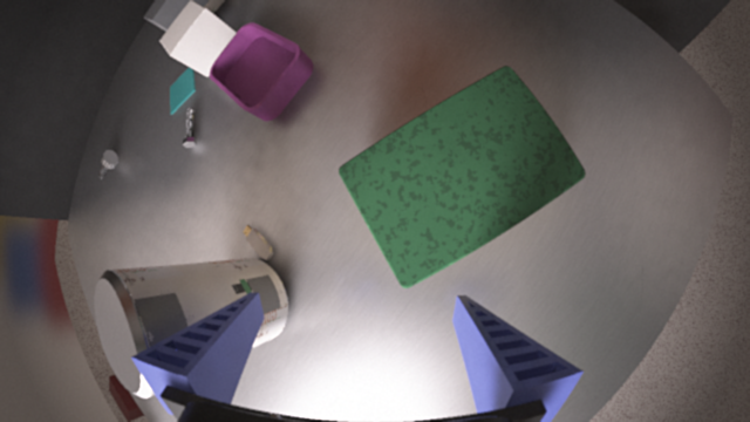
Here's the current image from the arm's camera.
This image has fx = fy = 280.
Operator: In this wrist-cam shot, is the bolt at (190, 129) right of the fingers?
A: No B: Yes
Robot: A
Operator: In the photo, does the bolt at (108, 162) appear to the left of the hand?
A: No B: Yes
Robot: B
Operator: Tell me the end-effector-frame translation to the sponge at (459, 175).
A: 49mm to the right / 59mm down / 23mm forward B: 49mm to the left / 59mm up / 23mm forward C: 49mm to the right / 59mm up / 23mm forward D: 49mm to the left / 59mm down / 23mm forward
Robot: C
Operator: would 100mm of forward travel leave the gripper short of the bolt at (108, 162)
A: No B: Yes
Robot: B
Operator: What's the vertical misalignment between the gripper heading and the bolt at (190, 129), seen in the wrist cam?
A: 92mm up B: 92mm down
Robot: A
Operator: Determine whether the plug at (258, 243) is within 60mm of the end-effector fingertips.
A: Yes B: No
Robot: B
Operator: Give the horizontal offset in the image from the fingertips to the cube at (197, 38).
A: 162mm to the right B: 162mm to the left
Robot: B
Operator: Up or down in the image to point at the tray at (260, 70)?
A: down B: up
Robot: B
